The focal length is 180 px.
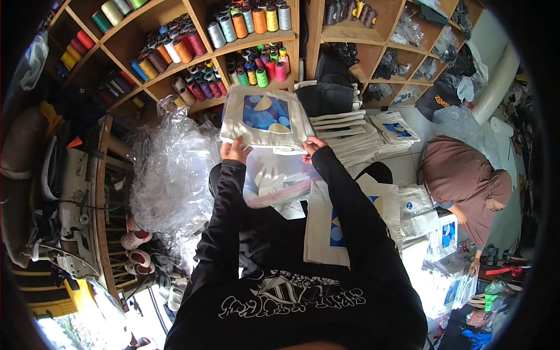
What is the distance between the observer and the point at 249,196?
55.9 cm

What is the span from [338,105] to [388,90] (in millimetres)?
657

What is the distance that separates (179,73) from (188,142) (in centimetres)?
44.7

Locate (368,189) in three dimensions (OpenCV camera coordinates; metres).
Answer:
(0.294, 0.038, 0.476)

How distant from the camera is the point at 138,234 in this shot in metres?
0.787

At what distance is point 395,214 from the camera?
419 millimetres

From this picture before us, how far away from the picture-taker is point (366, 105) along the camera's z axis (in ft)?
3.637

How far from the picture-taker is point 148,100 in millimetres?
909

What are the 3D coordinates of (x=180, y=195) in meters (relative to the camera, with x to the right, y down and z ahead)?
(-0.390, 0.084, 0.718)

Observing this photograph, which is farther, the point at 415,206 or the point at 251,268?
the point at 415,206

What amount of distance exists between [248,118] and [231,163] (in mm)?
162

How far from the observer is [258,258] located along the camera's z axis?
1.465 ft

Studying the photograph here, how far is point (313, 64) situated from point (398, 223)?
2.497 ft

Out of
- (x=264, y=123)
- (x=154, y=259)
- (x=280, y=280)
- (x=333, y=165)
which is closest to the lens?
(x=280, y=280)

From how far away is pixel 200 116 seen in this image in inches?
44.10

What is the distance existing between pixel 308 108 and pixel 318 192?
19.44 inches

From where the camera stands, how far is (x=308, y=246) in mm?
416

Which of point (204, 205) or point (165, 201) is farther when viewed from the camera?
point (165, 201)

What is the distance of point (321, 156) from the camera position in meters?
0.445

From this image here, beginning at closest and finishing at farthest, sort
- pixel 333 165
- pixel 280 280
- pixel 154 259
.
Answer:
1. pixel 280 280
2. pixel 333 165
3. pixel 154 259

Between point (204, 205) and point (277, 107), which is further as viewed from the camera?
point (204, 205)

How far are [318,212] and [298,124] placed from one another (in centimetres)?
26.9

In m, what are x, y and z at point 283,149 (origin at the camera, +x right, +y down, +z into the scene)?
(0.037, -0.075, 0.489)
